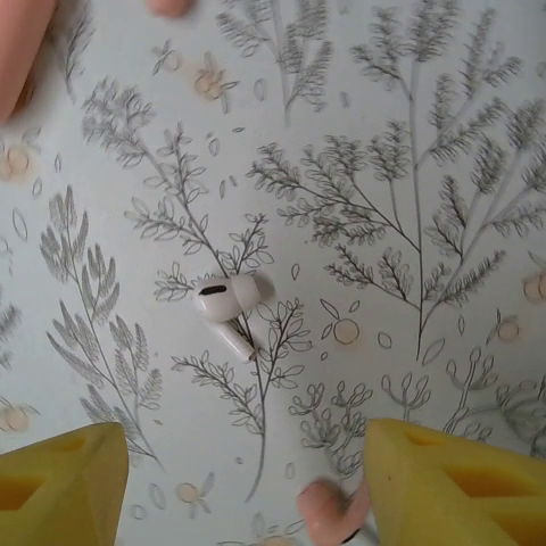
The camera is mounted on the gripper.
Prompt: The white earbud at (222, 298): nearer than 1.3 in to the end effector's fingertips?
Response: no

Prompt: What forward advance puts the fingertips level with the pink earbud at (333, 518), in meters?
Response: ~0.036 m

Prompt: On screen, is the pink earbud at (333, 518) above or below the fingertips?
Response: below

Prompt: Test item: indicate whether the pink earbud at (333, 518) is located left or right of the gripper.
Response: right

